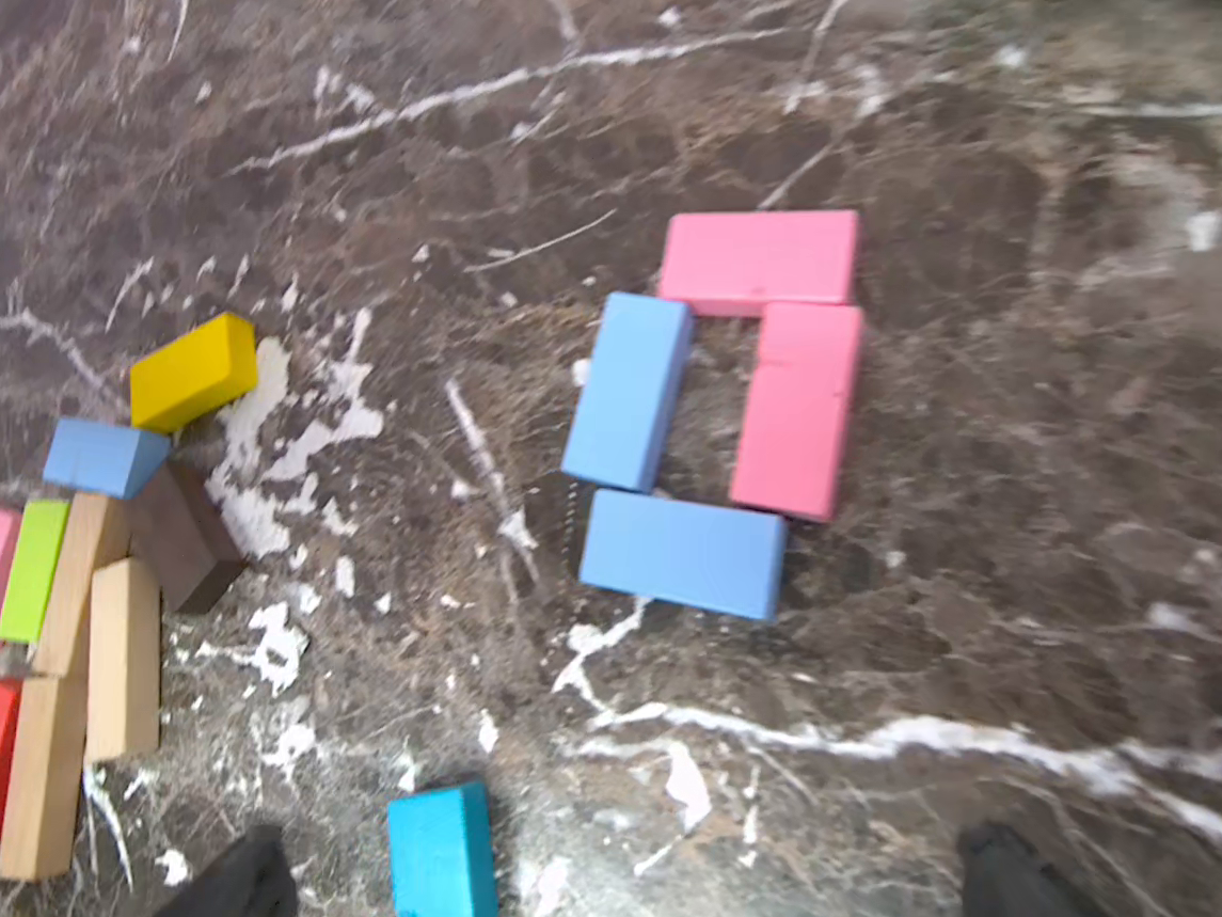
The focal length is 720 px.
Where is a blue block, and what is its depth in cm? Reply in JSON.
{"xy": [441, 854], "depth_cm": 22.9}
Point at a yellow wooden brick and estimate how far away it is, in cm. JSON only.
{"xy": [199, 369], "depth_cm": 31.8}
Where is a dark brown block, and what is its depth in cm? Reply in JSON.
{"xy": [185, 543], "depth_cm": 29.8}
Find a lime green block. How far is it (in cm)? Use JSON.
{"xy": [43, 525], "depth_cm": 33.5}
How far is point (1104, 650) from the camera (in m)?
0.189
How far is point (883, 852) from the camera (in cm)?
19.8
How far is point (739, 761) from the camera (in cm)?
21.6
